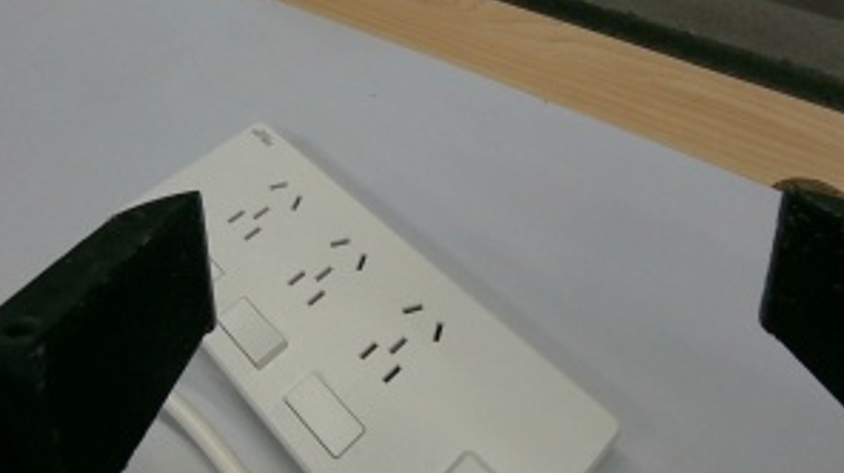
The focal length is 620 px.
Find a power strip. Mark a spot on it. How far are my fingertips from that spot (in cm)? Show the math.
Where the fingertips would meet: at (481, 209), depth ~ 11.2 cm
Power strip: at (431, 423), depth ~ 21.1 cm
Ahead = object depth - fingertip depth = 21.1 - 11.2 = 9.9 cm
Right of the fingertips ~ -0.9 cm
Down from the fingertips ~ 7.9 cm
Distance = sqrt(ahead**2 + right**2 + down**2) = sqrt(9.9**2 + (-0.9)**2 + 7.9**2) = 12.7 cm
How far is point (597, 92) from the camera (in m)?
0.379
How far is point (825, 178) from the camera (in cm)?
32.9
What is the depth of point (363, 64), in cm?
37.1
